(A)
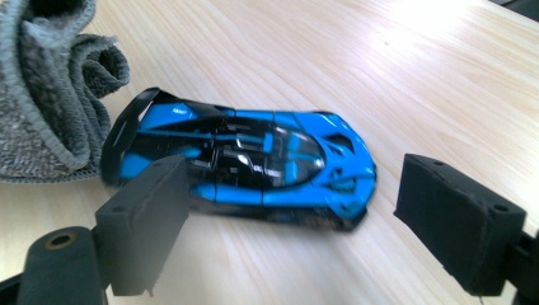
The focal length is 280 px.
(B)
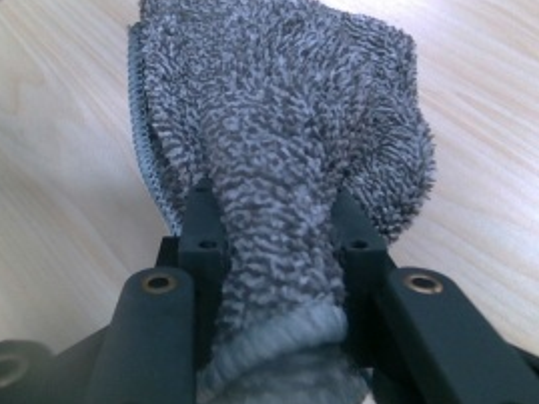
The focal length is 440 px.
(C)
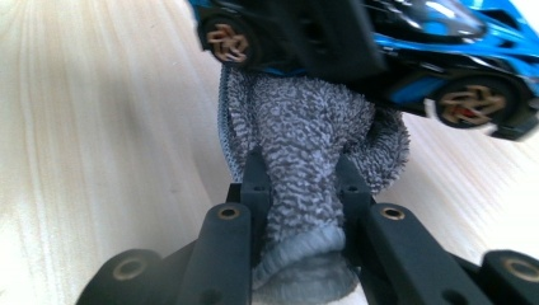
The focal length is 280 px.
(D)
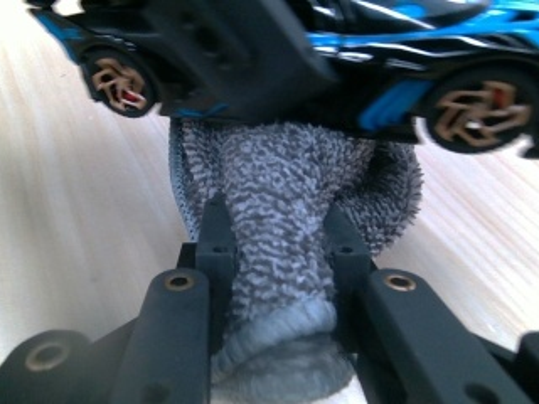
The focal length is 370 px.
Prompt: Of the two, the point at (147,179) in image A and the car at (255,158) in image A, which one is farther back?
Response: the car at (255,158) in image A

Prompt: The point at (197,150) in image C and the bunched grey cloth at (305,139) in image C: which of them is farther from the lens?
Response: the point at (197,150) in image C

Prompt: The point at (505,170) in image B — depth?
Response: 0.221 meters

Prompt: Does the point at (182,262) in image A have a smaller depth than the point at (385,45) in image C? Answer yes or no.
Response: no

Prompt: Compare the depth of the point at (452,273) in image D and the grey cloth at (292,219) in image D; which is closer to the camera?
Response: the grey cloth at (292,219) in image D

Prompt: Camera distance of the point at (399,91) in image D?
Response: 0.083 meters

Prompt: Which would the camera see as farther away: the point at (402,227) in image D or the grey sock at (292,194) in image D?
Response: the point at (402,227) in image D

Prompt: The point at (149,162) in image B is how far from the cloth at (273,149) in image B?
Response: 0.037 meters

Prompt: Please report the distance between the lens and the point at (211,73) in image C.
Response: 0.200 meters

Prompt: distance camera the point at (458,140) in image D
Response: 0.088 meters

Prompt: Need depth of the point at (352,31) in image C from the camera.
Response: 0.080 meters

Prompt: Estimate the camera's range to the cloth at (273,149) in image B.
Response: 0.089 meters

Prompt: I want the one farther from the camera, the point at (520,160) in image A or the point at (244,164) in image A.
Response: the point at (520,160) in image A

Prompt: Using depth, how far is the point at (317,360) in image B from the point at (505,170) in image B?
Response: 0.185 meters

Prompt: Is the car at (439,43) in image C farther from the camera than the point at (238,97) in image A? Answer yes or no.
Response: no

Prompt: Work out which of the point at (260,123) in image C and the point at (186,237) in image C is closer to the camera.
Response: the point at (260,123) in image C

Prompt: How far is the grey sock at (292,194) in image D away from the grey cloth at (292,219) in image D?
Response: 0.006 meters

